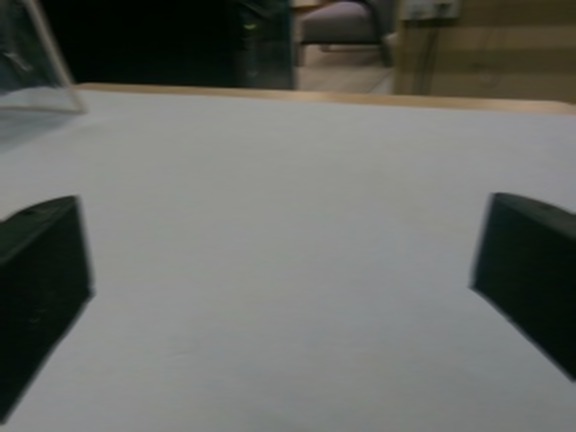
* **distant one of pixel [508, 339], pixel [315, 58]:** pixel [315, 58]
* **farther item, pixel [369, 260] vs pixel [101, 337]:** pixel [369, 260]
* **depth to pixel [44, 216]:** 7.1 cm
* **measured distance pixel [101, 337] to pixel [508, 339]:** 17.8 cm
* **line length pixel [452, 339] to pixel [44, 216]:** 15.8 cm
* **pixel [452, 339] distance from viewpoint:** 16.8 cm
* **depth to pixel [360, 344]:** 16.9 cm
